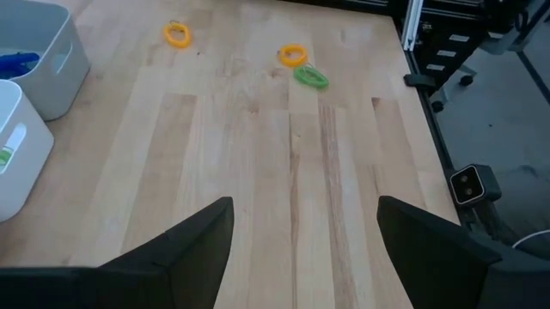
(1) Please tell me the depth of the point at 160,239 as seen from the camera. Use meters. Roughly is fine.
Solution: Roughly 0.07 m.
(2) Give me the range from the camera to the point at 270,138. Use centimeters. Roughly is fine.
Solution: The camera is 39 cm from the point at 270,138.
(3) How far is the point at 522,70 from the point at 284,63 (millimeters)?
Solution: 2395 mm
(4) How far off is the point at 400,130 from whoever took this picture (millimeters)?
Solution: 436 mm or so.
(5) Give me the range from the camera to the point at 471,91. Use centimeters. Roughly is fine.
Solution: That's 182 cm.
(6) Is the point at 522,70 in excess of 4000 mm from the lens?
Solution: No.
